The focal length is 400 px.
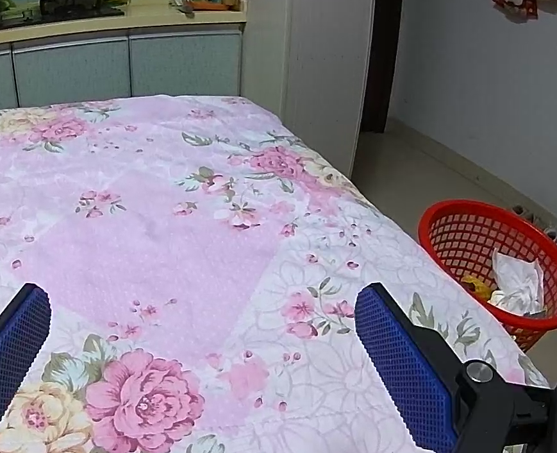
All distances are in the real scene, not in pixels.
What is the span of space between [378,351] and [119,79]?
1.19 metres

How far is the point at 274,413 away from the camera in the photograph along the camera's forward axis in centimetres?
19.4

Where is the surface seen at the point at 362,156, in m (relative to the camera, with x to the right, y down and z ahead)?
(0.481, -0.382, 2.176)

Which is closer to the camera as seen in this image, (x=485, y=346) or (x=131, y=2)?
(x=485, y=346)

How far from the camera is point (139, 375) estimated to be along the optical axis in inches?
7.95

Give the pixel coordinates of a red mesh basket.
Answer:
(450, 221)

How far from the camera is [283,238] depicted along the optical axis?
0.32 meters

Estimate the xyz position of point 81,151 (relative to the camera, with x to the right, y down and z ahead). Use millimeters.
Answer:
(-226, -84, 410)

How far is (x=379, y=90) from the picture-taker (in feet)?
7.88

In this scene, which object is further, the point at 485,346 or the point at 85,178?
the point at 85,178

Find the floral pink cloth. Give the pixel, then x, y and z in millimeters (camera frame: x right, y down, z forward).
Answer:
(85,243), at (-152, 16, 289)

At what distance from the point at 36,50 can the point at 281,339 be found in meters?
1.10

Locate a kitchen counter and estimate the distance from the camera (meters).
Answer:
(8, 38), 0.827 meters

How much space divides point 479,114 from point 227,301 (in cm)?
215.2

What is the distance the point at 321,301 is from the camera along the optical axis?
10.54 inches

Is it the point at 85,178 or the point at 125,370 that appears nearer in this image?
the point at 125,370

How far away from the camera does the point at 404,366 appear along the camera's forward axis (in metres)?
0.09

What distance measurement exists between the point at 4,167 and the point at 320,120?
0.98 m

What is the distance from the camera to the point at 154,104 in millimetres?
556

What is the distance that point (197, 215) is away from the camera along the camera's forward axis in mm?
341
